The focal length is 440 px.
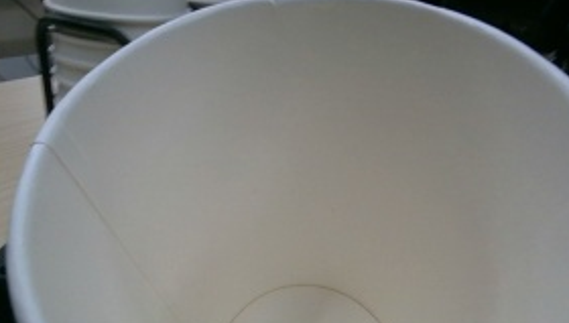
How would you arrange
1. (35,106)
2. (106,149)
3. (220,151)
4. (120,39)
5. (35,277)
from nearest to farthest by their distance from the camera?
(35,277)
(106,149)
(220,151)
(120,39)
(35,106)

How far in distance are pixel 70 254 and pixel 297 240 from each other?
7.9cm

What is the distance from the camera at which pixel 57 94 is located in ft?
0.900

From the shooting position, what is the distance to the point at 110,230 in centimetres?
8.7

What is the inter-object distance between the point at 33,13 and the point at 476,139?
1.890 metres

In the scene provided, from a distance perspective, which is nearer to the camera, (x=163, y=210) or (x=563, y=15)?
(x=163, y=210)

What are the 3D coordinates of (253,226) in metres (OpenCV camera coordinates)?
(-0.010, 0.019, 0.131)

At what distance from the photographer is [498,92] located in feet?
0.276

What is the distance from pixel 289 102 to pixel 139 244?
0.050 meters

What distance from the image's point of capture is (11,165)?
34.2 cm

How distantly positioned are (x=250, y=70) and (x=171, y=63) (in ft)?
0.061

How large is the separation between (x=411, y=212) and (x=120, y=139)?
0.070m

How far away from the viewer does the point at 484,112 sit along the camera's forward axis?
0.088m

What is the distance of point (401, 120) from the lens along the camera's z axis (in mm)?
105

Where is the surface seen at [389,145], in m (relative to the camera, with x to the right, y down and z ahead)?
(0.025, -0.004, 0.108)

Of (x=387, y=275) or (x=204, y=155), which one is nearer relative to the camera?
(x=204, y=155)

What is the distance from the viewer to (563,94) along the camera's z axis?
7.3 cm

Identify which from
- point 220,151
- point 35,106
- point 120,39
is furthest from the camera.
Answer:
point 35,106

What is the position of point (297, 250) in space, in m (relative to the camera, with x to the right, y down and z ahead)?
(0.004, 0.029, 0.142)

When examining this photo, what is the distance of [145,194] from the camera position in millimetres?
95

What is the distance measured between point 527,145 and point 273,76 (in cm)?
5.5

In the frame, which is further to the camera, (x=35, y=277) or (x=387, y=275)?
(x=387, y=275)

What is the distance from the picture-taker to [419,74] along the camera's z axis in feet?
0.317
